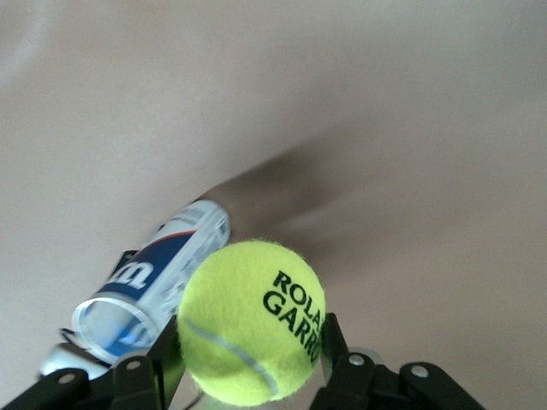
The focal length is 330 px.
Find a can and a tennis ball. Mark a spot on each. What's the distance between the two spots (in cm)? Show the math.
Can: at (122, 319), depth ≈ 29.9 cm
Tennis ball: at (251, 316), depth ≈ 12.3 cm
Offset in the image plane ≈ 14.5 cm
Depth offset = 29.9 - 12.3 = 17.6 cm
Straight-line distance = √(offset in the image plane² + depth offset²) = √(14.5² + 17.6²) = 22.8 cm
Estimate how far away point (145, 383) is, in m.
0.101
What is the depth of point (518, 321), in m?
0.421
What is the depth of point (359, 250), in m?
0.425
